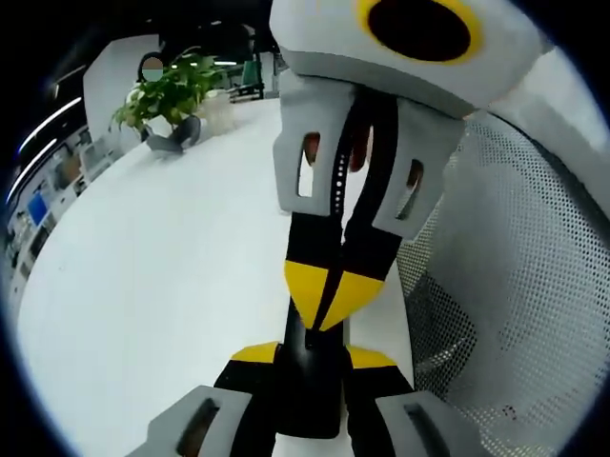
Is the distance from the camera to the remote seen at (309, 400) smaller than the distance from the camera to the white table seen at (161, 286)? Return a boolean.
true
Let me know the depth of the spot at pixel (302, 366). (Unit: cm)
10.1 centimetres
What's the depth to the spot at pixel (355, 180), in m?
0.275 metres
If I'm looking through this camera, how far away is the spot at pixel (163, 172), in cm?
33.7 centimetres
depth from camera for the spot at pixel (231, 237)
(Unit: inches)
7.8 inches
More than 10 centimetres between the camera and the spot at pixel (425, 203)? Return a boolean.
false
